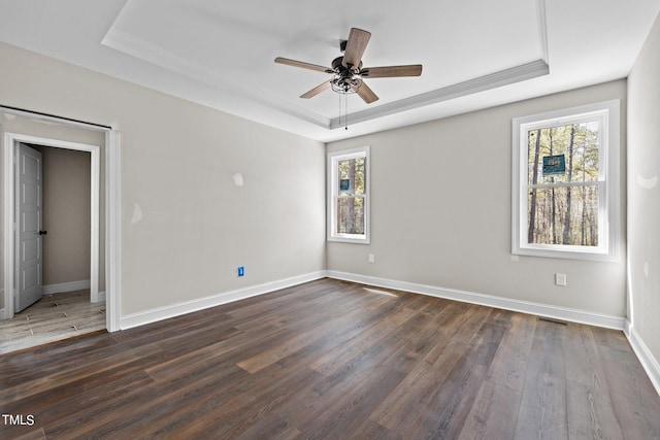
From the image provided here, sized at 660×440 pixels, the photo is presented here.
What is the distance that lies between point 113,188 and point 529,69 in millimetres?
4353

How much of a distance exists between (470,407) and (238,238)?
10.8 feet

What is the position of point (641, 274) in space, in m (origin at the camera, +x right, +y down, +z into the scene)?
(2.59, 0.45, 2.47)

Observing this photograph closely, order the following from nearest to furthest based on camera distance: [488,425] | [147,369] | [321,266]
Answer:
[488,425] < [147,369] < [321,266]

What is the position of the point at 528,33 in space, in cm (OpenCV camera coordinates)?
(165, -155, 248)

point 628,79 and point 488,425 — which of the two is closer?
point 488,425

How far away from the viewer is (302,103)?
13.1 feet

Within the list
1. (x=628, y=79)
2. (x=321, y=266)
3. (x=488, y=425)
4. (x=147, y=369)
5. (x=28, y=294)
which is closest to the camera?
(x=488, y=425)

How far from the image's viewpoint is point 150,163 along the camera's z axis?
3266 millimetres

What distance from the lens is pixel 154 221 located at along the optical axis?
330cm

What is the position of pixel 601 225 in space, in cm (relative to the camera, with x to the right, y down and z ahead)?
(290, 5, 317)

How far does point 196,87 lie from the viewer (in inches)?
127

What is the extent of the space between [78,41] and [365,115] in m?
3.19

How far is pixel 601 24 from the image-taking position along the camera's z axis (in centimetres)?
217

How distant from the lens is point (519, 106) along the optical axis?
3.57m

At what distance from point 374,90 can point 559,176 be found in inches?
93.0

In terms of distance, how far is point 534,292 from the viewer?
350 cm

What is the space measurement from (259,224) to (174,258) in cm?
129

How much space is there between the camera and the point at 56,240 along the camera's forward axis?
4.50m

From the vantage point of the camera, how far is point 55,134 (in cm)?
342

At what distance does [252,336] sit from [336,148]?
363 cm

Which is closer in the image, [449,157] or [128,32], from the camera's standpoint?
[128,32]

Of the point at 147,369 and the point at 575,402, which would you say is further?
the point at 147,369
